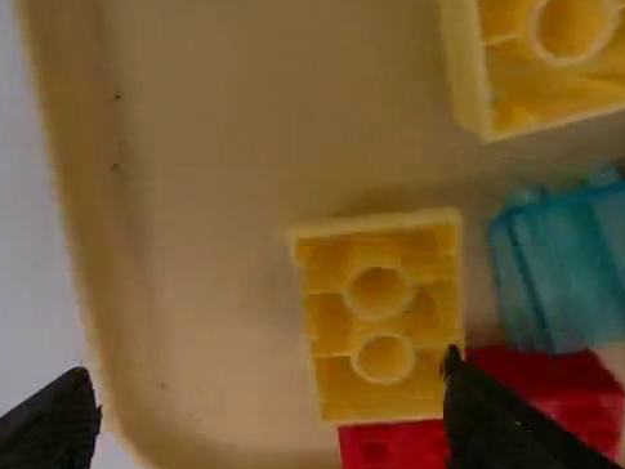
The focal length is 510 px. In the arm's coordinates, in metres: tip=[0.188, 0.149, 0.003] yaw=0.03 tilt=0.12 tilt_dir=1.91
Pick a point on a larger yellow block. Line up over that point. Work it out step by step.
Larger yellow block: at (567, 18)
Going straight down, the gripper lands at: (275, 298)
Gap right in the image ≈ 0.048 m
Gap up in the image ≈ 0.066 m
Image right, in the arm's axes = (cos(yaw), sin(yaw)) = (cos(0.03), sin(0.03)) = (1.000, 0.030)
Image up, in the arm's axes = (-sin(yaw), cos(yaw)) = (-0.030, 1.000)
Move = gap right * image right + gap up * image up = 0.048 * (1.000, 0.030) + 0.066 * (-0.030, 1.000) = (0.046, 0.067) m
New position = tip + move = (0.188, 0.149) + (0.046, 0.067) = (0.234, 0.216) m
Length of the move = sqrt(0.046^2 + 0.067^2) = 0.081 m
Lined up already (within 0.02 m)? 0.081 >= 0.02, so no
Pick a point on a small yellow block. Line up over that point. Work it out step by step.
Small yellow block: at (385, 322)
Going straight down, the gripper lands at: (275, 298)
Gap right in the image ≈ 0.023 m
Gap up in the image ≈ 0.006 m (measured in the arm's xy plane; from this camera angle, the point appears below the landing spot)
Image right, in the arm's axes = (cos(yaw), sin(yaw)) = (cos(0.03), sin(0.03)) = (1.000, 0.030)
Image up, in the arm's axes = (-sin(yaw), cos(yaw)) = (-0.030, 1.000)
Move = gap right * image right + gap up * image up = 0.023 * (1.000, 0.030) + 0.006 * (-0.030, 1.000) = (0.023, 0.007) m
New position = tip + move = (0.188, 0.149) + (0.023, 0.007) = (0.211, 0.156) m
Length of the move = sqrt(0.023^2 + 0.007^2) = 0.024 m
Lined up already (within 0.02 m)? 0.024 >= 0.02, so no
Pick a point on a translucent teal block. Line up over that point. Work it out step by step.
Translucent teal block: at (580, 263)
Going straight down, the gripper lands at: (275, 298)
Gap right in the image ≈ 0.065 m
Gap up in the image ≈ 0.017 m
Image right, in the arm's axes = (cos(yaw), sin(yaw)) = (cos(0.03), sin(0.03)) = (1.000, 0.030)
Image up, in the arm's axes = (-sin(yaw), cos(yaw)) = (-0.030, 1.000)
Move = gap right * image right + gap up * image up = 0.065 * (1.000, 0.030) + 0.017 * (-0.030, 1.000) = (0.064, 0.019) m
New position = tip + move = (0.188, 0.149) + (0.064, 0.019) = (0.252, 0.168) m
Length of the move = sqrt(0.064^2 + 0.019^2) = 0.067 m
Lined up already (within 0.02 m)? 0.067 >= 0.02, so no
